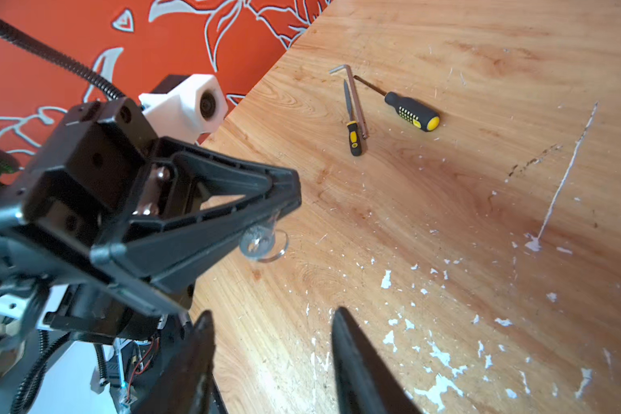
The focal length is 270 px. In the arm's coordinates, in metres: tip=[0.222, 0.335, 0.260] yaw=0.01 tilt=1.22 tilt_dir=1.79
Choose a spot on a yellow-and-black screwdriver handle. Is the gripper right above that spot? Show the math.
Yellow-and-black screwdriver handle: pixel (419, 115)
Spot straight below the gripper: (399, 377)
Gap right in the picture ~ 0.109 m
Gap up in the picture ~ 0.262 m
Picture right, in the arm's axes = (cos(yaw), sin(yaw)) = (cos(0.01), sin(0.01)) = (1.000, 0.010)
Picture up, in the arm's axes = (-sin(yaw), cos(yaw)) = (-0.010, 1.000)
Move = gap right * picture right + gap up * picture up = 0.109 * (1.000, 0.010) + 0.262 * (-0.010, 1.000) = (0.106, 0.263) m
Goal = tip + move = (0.222, 0.335) + (0.106, 0.263) = (0.328, 0.598) m
Length of the move = sqrt(0.106**2 + 0.263**2) = 0.284 m
Lined up (within 0.02 m)? 0.284 >= 0.02, so no
